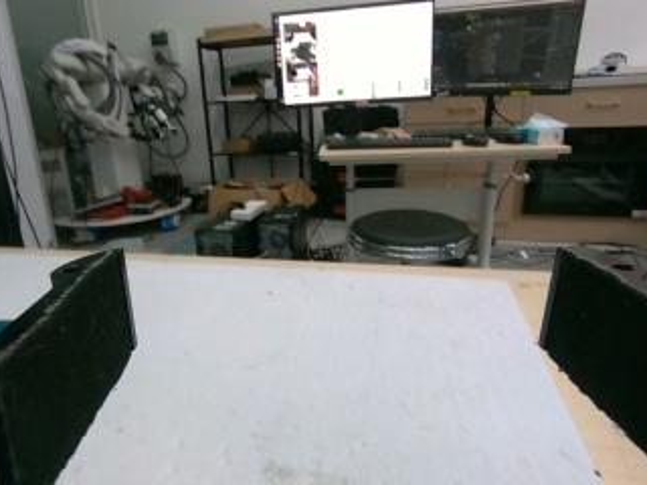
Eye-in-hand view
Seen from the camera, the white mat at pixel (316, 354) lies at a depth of 0.34 m.
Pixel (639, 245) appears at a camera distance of 2.55 m.
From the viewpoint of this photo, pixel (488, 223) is 1.88 m away.
